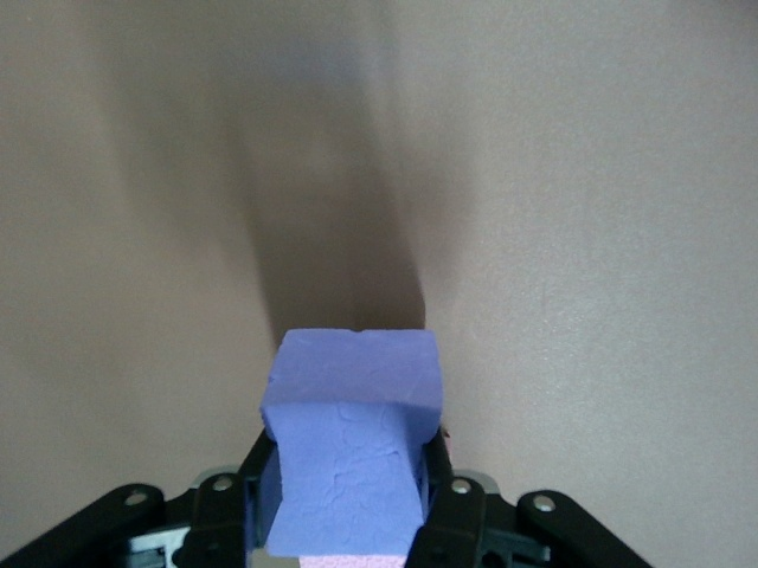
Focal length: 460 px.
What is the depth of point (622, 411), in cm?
20.3
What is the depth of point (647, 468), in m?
0.211
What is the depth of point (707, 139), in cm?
16.2
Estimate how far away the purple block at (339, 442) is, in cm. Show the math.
Real span: about 4.5 cm
Endpoints: (277, 442), (424, 442)
Span in pixels = 424 - 277 = 147 px
Depth = focal length * real span / span in pixels = 460 * 4.5 / 147 = 14.1 cm
